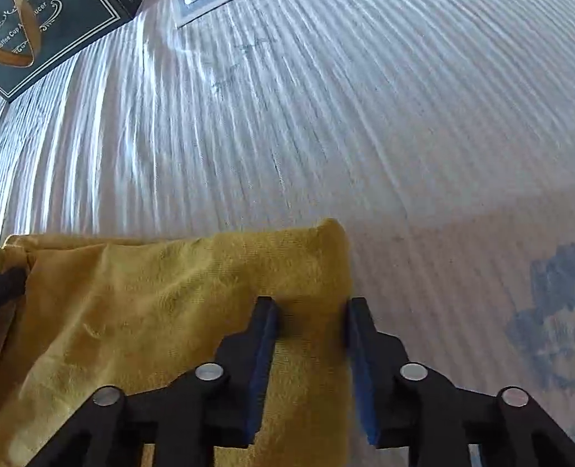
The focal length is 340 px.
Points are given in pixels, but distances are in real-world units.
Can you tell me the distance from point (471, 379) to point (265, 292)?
0.308 feet

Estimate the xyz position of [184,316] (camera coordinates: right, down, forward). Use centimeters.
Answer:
(-4.4, 3.5, 13.8)

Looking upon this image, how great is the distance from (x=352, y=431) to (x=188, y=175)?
165 millimetres

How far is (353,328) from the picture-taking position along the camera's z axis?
0.342 ft

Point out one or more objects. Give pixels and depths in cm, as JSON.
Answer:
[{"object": "garment", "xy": [144, 313], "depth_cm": 14.8}]

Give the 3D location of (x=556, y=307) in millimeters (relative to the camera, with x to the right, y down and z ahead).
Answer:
(119, 35, 116)

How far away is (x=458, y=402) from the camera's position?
0.215ft

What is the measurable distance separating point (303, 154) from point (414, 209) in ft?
0.218

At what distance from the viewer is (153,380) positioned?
131 mm

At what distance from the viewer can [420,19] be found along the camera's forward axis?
0.633ft

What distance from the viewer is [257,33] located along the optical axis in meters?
0.232

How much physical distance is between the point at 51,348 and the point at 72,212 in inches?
4.35

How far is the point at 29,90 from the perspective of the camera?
0.366 metres

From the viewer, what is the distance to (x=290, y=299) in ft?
0.405

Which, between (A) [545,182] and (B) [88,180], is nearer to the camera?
(A) [545,182]

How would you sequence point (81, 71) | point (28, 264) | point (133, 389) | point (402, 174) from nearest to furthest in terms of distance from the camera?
1. point (133, 389)
2. point (402, 174)
3. point (28, 264)
4. point (81, 71)

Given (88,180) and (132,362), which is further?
(88,180)

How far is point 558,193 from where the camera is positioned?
0.131 meters
